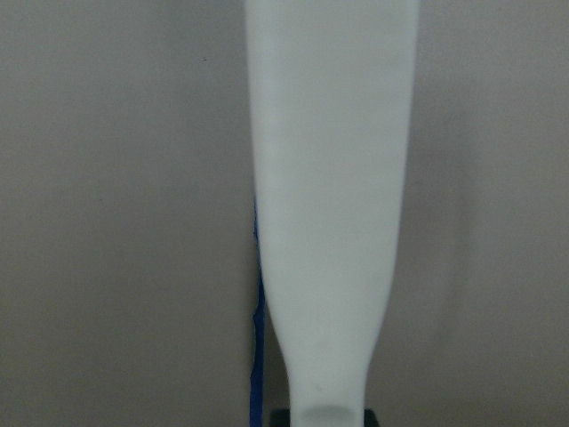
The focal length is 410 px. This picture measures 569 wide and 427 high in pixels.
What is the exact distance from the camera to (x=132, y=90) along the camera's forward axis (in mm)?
315

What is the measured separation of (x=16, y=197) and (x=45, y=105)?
7.7 centimetres

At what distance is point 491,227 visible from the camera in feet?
0.985

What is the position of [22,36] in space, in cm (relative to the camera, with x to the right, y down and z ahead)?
(-20.4, -13.7, 31.8)

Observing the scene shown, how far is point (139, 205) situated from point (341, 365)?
23.9 centimetres

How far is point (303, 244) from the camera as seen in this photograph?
12.2 cm

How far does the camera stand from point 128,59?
0.314 m

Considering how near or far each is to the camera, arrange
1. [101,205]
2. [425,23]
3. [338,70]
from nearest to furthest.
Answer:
[338,70] → [425,23] → [101,205]

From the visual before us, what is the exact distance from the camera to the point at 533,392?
0.304 meters

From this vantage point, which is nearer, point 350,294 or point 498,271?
point 350,294

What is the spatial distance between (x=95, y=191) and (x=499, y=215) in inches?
12.03

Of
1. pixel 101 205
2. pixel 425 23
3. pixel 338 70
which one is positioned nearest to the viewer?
pixel 338 70

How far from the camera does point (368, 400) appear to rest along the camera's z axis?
0.314m

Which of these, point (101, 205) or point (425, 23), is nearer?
point (425, 23)

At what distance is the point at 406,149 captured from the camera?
0.300 m

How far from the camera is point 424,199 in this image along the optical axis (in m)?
0.303

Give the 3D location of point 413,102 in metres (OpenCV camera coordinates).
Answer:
(0.093, -0.080, 0.299)

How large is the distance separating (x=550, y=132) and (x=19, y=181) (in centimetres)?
40.4

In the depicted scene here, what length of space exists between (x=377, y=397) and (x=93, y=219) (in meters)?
0.259

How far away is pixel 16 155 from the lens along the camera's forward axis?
324mm

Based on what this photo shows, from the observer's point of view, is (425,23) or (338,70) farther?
(425,23)

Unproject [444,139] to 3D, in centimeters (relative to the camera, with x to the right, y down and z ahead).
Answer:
(11.5, -5.3, 29.9)

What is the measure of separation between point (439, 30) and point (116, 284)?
0.309 metres
